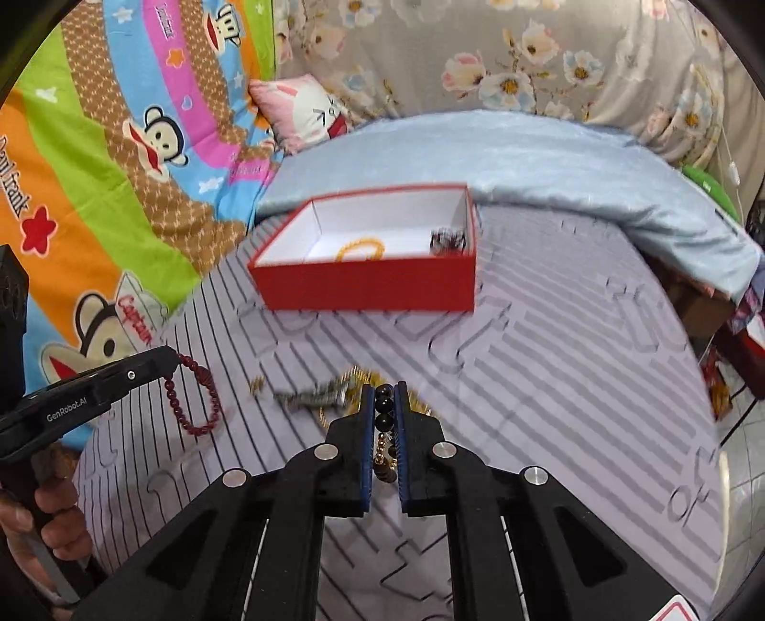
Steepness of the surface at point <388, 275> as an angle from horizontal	88 deg
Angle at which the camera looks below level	42 deg
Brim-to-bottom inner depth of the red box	6.2 centimetres
